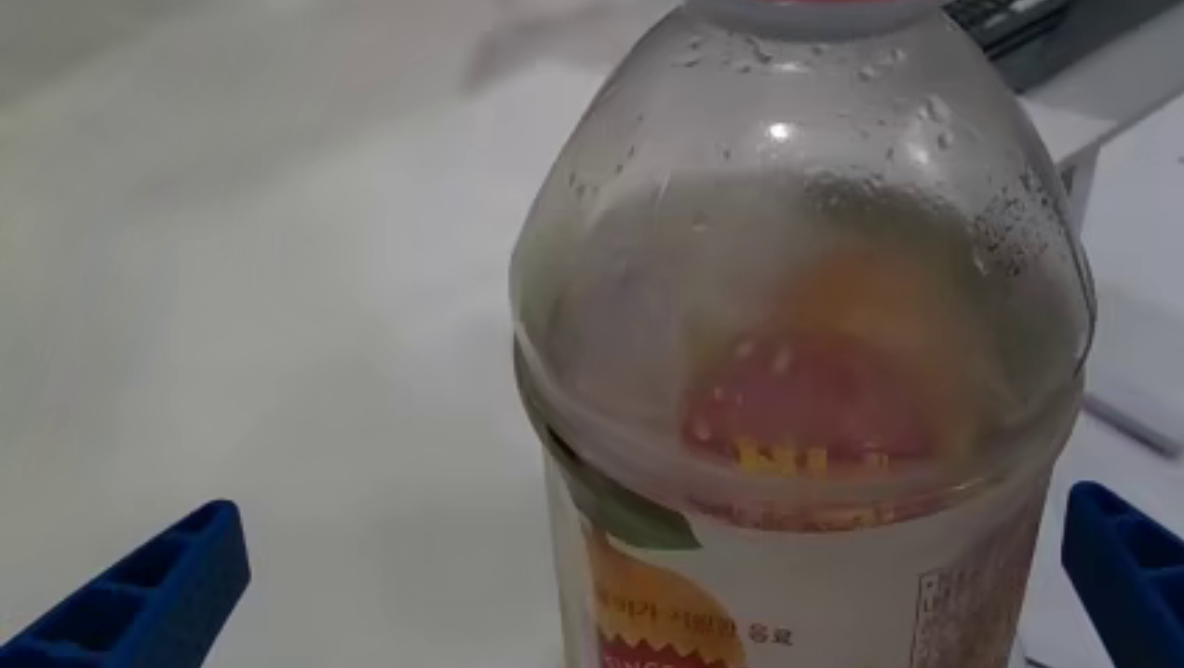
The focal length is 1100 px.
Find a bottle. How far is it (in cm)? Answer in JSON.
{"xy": [802, 350], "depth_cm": 10.3}
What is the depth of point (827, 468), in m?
0.105
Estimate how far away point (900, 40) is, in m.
0.106
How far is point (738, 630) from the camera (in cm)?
12.1
